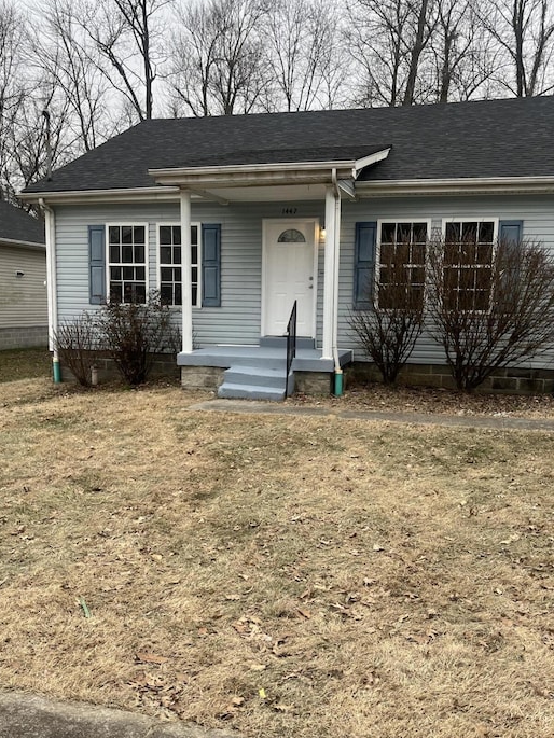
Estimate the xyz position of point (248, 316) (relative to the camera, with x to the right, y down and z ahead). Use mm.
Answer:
(-471, -865, 10543)

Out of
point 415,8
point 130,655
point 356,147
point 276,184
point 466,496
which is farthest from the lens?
point 415,8

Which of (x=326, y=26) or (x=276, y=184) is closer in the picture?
(x=276, y=184)

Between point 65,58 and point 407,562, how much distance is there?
27724mm

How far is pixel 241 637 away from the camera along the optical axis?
282 cm

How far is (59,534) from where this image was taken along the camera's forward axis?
403 cm

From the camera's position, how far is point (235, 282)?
10.6 metres

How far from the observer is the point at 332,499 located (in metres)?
4.67

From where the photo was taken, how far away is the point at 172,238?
1070cm

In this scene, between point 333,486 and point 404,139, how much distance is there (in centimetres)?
778

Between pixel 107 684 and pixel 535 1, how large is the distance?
25853 mm

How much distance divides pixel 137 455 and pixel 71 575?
251 centimetres

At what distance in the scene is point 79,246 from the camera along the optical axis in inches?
440

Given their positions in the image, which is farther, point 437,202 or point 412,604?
point 437,202

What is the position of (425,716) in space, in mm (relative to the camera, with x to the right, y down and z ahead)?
(539, 1265, 2227)

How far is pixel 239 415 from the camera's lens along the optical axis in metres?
7.59

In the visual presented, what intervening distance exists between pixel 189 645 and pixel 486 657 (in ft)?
4.22

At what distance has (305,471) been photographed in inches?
212

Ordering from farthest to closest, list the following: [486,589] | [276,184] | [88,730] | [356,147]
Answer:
[356,147]
[276,184]
[486,589]
[88,730]

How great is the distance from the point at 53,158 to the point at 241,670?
93.3ft

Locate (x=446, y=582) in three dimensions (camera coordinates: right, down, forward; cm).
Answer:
(91, 115, 333)

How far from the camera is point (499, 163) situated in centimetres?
933

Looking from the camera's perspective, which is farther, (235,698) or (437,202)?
(437,202)
